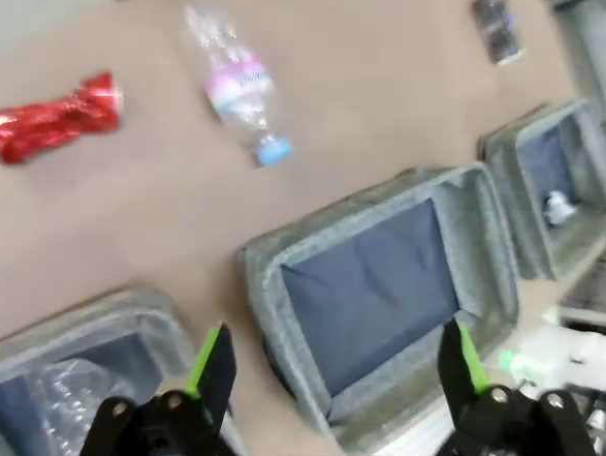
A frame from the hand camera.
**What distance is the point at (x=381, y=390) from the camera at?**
Depth: 15.9 inches.

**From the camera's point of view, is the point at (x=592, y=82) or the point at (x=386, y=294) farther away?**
the point at (x=592, y=82)

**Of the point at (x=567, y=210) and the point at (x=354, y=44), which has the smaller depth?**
I'd say the point at (x=354, y=44).

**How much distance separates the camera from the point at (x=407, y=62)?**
Estimated at 17.0 inches.

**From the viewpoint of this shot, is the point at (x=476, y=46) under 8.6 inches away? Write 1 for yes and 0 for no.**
0

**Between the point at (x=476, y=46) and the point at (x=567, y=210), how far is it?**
roughly 11.9 inches

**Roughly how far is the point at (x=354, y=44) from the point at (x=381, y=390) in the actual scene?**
About 16.0 inches, straight-line.

